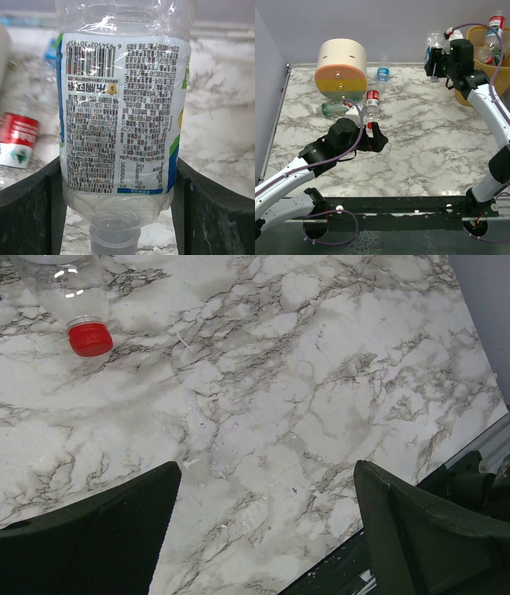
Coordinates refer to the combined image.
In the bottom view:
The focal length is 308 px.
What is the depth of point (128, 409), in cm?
30.2
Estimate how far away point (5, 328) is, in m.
0.266
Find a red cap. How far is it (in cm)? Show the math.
Pixel: (90, 339)
Edge pixels: (86, 322), (94, 355)
Span in pixels = √((94 − 86)² + (355 − 322)²) = 34 px
True span ≈ 2.8 cm
Distance = focal length × true span ÷ span in pixels = 308 × 2.8 ÷ 34 = 25.4 cm
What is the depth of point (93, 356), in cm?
29.4
